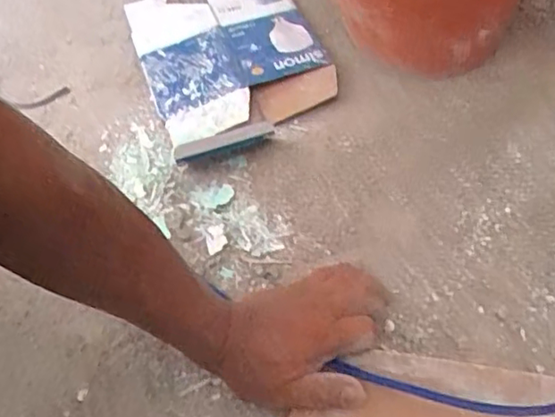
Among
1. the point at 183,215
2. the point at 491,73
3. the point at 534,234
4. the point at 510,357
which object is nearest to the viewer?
the point at 510,357

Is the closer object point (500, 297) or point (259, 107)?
point (500, 297)

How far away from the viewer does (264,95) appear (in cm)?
67.6

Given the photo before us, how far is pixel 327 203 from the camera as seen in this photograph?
0.596 metres

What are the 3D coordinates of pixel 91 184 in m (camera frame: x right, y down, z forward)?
(-0.109, -0.015, 0.384)

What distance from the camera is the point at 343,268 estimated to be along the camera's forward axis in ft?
1.764

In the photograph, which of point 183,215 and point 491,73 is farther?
point 491,73

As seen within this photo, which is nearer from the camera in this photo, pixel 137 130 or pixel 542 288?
pixel 542 288

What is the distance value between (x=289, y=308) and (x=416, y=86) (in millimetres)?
320

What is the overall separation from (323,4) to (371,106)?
0.173 metres

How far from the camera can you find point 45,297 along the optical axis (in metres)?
0.586

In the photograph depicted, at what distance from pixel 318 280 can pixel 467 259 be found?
14.0 cm

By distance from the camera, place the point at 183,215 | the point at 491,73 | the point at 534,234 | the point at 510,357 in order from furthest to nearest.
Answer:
the point at 491,73 → the point at 183,215 → the point at 534,234 → the point at 510,357

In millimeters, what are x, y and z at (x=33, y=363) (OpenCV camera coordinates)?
(-202, 131, 554)

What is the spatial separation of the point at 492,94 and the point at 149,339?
440mm

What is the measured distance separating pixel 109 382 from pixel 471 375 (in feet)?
0.967

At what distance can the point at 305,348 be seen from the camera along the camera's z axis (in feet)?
1.520

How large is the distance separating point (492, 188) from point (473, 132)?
0.263ft

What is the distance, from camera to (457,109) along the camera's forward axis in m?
0.644

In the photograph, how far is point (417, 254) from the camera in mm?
546

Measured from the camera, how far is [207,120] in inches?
25.64

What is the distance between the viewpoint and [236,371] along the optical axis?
46.5 centimetres

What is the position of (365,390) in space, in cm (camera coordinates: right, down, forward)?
(6.7, 13.6, 44.6)
